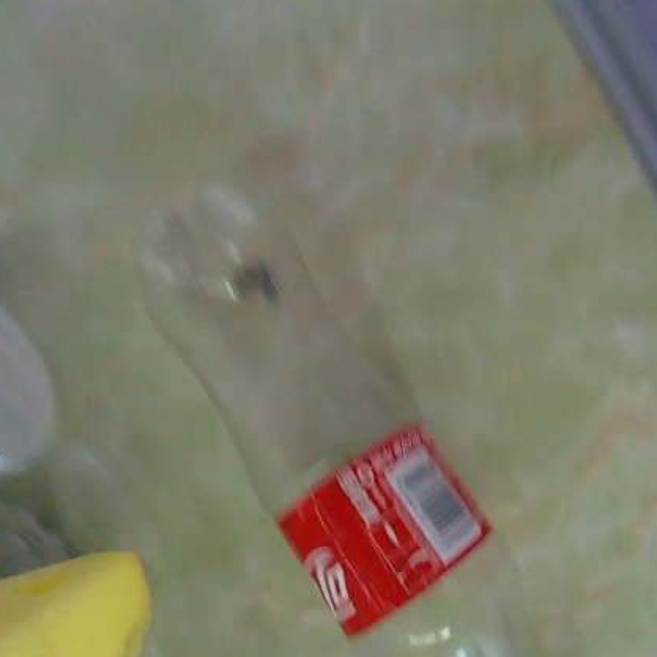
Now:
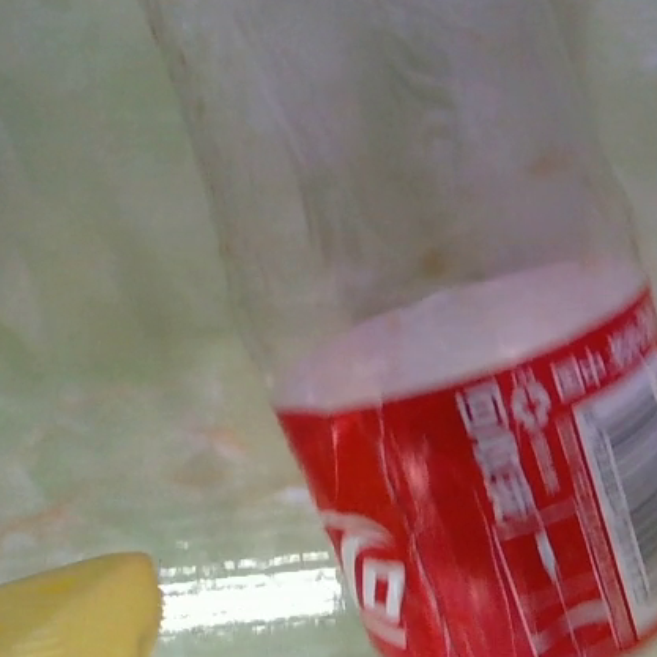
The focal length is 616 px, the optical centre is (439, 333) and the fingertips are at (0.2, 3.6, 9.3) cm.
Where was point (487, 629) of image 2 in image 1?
[379, 577]
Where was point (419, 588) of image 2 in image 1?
[348, 569]
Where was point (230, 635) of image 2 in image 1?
out of view
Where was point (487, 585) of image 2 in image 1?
[372, 554]
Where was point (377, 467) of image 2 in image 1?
[317, 519]
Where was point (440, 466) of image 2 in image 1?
[338, 509]
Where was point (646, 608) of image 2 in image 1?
[446, 552]
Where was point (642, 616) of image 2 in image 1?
[445, 555]
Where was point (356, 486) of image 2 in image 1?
[313, 533]
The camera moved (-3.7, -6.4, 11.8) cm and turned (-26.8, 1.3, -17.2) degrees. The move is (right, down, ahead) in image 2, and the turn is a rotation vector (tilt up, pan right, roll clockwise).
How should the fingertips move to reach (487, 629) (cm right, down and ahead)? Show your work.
Same point in image 1: (379, 577)
Lens distortion: small
Corrected for the turn = (379, 577) rotated by (26.8, -1.3, 17.2) degrees = (345, 253)
Shift in y = 253 - 629 = -376 px
Pixels from centre = 253 - 333 = -80 px
Depth = (focal length * move down - pixels from centre * move ahead) / shift = (616 * (-6.4) - (-80) * 11.8) / (-376) = (-3942.4 - (-944)) / (-376) = -2998.4 / (-376) = 8.0 cm
Right of the camera = (x - centre x) * depth / focal length = (487 - 439) * 8.0 / 616 = 0.6 cm
Down from the camera = (y - centre y) * depth / focal length = (629 - 333) * 8.0 / 616 = 3.8 cm
Offset = (right, down, depth) - fingertips = (0.6, 3.8, 8.0) - (0.2, 3.6, 9.3) = (0.4, 0.2, -1.3) cm
Between the fingers? yes
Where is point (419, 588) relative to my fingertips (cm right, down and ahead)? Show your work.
Same point in image 1: (348, 569)
Lens distortion: small
Corrected for the turn = (348, 569) rotated by (26.8, -1.3, 17.2) degrees = (318, 237)
Shift in y = 237 - 588 = -351 px
Pixels from centre = 237 - 333 = -96 px
Depth = (focal length * move down - pixels from centre * move ahead) / shift = (616 * (-6.4) - (-96) * 11.8) / (-351) = (-3942.4 - (-1132.8)) / (-351) = -2809.6 / (-351) = 8.0 cm
Right of the camera = (x - centre x) * depth / focal length = (419 - 439) * 8.0 / 616 = -0.3 cm
Down from the camera = (y - centre y) * depth / focal length = (588 - 333) * 8.0 / 616 = 3.3 cm
Offset = (right, down, depth) - fingertips = (-0.3, 3.3, 8.0) - (0.2, 3.6, 9.3) = (-0.5, -0.3, -1.3) cm
Between the fingers? yes
